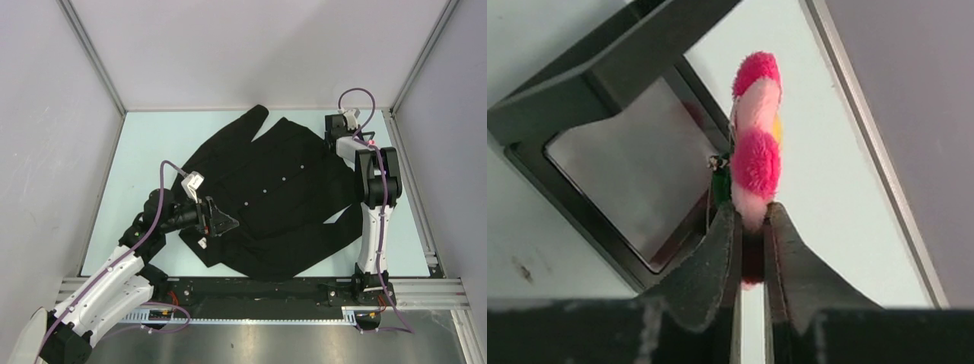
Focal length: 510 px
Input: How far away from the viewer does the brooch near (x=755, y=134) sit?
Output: 12.8 cm
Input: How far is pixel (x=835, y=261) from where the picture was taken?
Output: 24.8 cm
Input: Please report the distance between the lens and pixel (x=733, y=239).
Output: 11.1 cm
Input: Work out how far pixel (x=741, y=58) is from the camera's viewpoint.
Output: 21.1 cm
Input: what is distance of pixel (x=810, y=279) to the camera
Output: 8.8 cm
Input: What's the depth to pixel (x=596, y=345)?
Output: 3.4 cm
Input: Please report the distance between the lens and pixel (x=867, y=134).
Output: 29.7 cm
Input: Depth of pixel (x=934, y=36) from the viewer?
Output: 26.3 cm
